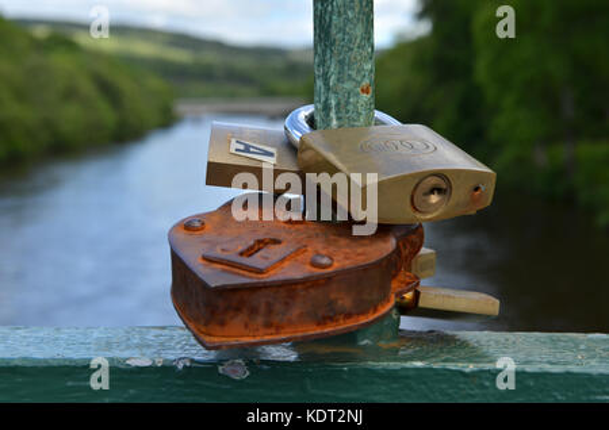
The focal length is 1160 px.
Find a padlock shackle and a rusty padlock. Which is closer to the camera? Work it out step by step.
Padlock shackle: pixel (306, 122), depth ≈ 37.3 cm
Rusty padlock: pixel (283, 276), depth ≈ 30.0 cm
Depths: 30.0 < 37.3
Closer: rusty padlock
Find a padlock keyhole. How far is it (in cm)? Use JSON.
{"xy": [259, 246], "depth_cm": 31.6}
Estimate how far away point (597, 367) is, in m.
0.330
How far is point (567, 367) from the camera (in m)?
0.330
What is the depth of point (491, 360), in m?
0.336
